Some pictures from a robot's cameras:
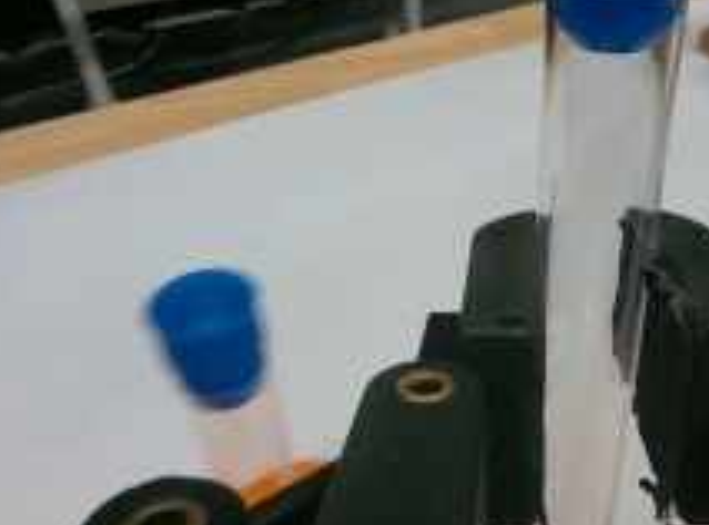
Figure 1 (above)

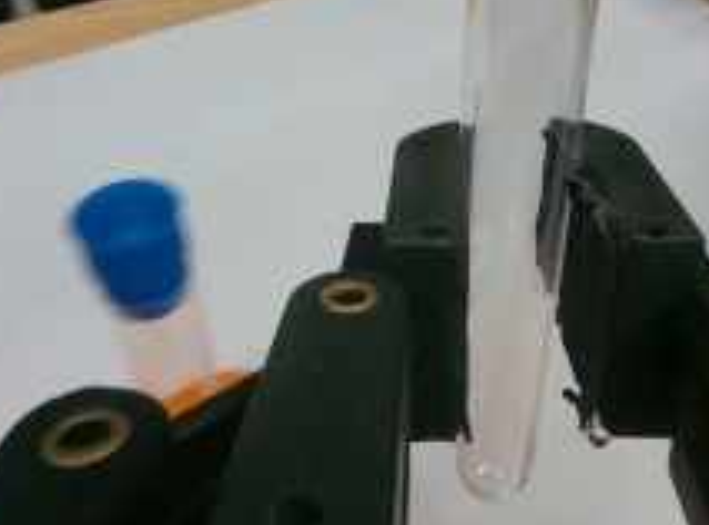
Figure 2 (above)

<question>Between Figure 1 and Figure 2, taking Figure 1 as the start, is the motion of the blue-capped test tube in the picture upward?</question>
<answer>Yes</answer>
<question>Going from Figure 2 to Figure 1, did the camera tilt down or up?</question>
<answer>Up</answer>
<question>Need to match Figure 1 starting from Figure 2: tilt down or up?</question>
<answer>Up</answer>
